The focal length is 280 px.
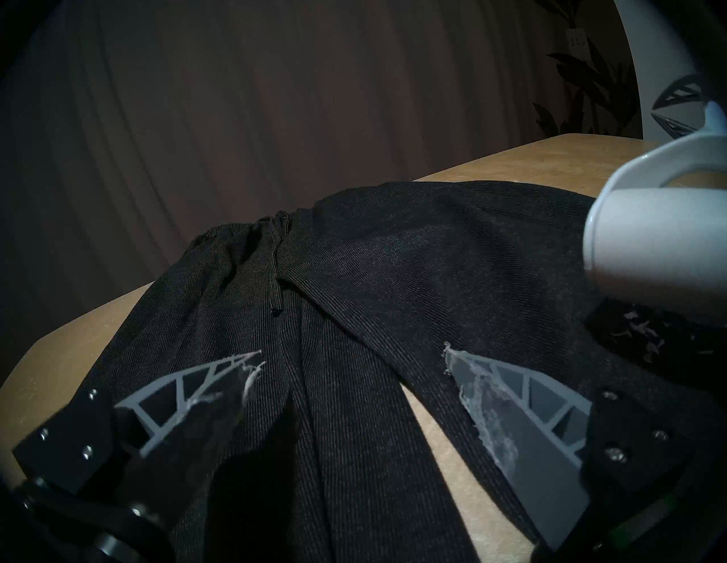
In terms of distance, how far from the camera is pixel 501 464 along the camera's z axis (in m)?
0.075

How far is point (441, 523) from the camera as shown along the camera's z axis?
0.241ft

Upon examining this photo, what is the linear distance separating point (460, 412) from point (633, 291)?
0.076 meters

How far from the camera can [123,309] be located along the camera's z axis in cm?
35.2

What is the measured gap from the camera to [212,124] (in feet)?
2.925

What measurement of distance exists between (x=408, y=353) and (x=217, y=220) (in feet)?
3.543

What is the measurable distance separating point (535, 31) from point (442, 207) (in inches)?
53.85

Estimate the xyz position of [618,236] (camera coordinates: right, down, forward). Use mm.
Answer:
(86, -14, 79)

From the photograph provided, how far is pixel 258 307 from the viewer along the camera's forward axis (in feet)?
0.732

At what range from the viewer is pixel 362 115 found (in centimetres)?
98.3

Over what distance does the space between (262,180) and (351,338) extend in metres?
1.014

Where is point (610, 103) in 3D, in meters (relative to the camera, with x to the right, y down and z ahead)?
(0.922, -0.652, 0.777)

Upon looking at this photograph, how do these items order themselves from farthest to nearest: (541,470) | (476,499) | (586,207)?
(586,207), (476,499), (541,470)

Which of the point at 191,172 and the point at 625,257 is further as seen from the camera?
the point at 191,172

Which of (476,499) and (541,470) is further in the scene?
(476,499)

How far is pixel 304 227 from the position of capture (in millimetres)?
345

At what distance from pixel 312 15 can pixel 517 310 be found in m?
1.167

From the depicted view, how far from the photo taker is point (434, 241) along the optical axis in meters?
0.226

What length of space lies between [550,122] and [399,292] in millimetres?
1274

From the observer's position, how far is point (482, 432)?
8.6 centimetres

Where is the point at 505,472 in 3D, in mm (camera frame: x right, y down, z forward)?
(43, 57, 72)

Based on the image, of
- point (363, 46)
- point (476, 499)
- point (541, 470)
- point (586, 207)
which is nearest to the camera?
point (541, 470)

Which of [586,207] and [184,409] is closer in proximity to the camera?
[184,409]
